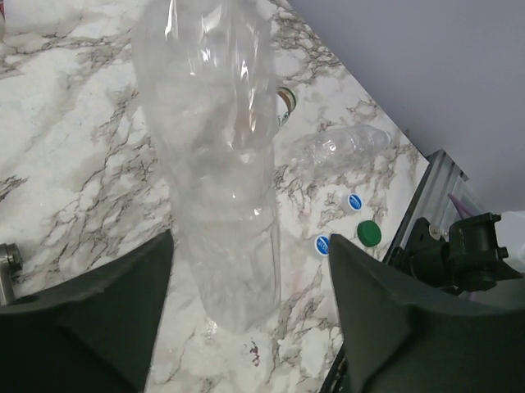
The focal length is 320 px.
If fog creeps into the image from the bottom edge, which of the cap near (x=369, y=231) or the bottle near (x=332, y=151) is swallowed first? The cap
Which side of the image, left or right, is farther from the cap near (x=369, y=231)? Left
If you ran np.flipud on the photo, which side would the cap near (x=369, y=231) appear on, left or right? Right
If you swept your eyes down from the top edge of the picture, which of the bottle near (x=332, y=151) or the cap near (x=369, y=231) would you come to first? The bottle
